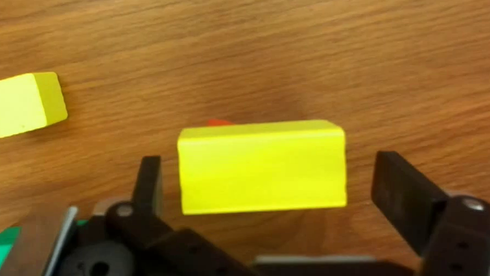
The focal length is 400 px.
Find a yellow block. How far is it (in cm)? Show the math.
Pixel: (261, 167)
Endpoints: (178, 171), (345, 162)
Apparent size = √((345 - 178)² + (171 - 162)²) = 167 px
Actual size ≈ 6.5 cm
Depth = focal length × actual size / apparent size = 400 × 6.5 / 167 = 15.6 cm
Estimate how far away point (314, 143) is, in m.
0.153
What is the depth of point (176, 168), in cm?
23.8
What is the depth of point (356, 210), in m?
0.235
